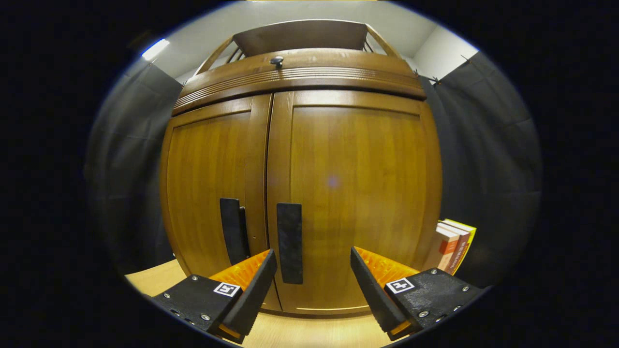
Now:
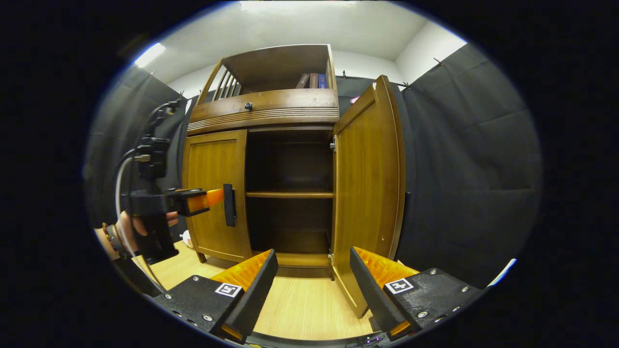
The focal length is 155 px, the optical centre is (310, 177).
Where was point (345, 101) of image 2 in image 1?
hidden
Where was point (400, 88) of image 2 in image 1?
[431, 82]
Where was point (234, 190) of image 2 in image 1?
[245, 209]
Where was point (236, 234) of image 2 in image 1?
hidden
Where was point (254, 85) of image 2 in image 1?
hidden
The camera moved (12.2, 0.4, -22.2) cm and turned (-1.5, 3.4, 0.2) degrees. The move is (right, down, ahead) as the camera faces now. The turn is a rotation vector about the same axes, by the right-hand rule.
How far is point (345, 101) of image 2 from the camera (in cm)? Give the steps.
Same point in image 1: hidden, so can't triangulate
Estimated depth ≈ 97.6 cm
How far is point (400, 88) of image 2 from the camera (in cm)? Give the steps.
Same point in image 1: (431, 82)
Lens distortion: too large to triangulate
Estimated depth ≈ 94.8 cm
